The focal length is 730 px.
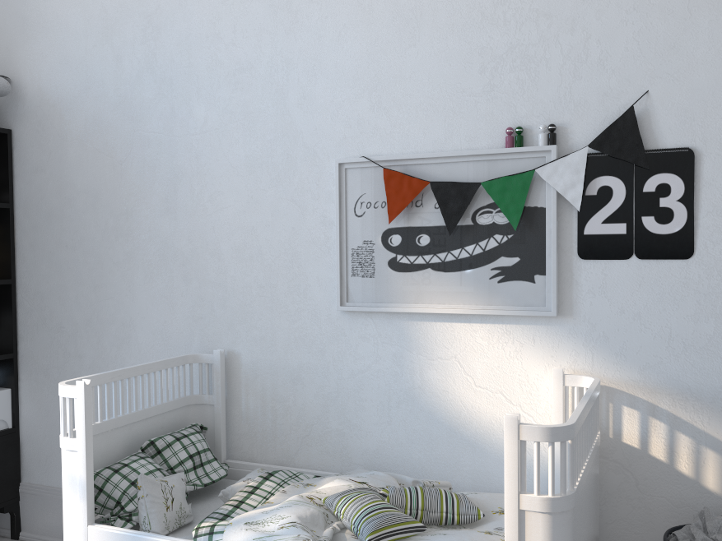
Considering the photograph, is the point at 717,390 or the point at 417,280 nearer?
the point at 717,390

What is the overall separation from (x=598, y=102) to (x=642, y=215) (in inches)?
13.5

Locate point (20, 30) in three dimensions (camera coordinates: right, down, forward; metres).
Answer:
(-1.36, -0.96, 2.94)

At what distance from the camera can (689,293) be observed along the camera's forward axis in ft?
6.51

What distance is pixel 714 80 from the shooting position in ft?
6.38

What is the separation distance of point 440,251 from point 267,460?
0.97 metres

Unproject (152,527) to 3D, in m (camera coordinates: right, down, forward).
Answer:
(-0.57, 0.70, 1.99)

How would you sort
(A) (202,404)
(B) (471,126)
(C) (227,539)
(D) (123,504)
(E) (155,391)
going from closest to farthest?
1. (C) (227,539)
2. (D) (123,504)
3. (B) (471,126)
4. (E) (155,391)
5. (A) (202,404)

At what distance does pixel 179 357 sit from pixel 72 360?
63 cm

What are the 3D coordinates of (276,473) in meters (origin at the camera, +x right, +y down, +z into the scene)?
(-0.26, 0.62, 2.22)

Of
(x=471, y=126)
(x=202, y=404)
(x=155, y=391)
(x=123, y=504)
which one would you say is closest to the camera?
(x=123, y=504)

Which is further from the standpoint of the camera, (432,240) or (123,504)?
(432,240)

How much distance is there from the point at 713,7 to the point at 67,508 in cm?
221

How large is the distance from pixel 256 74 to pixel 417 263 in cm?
87

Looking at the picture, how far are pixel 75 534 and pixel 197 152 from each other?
4.31 feet

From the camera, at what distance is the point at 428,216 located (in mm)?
2250

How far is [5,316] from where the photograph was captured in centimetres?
298

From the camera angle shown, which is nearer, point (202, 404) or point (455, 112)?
point (455, 112)

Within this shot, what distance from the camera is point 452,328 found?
2254 mm

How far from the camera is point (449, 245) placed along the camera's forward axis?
7.30ft

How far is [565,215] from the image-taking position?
211cm

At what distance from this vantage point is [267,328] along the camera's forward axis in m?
2.52

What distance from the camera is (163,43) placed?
8.72 ft
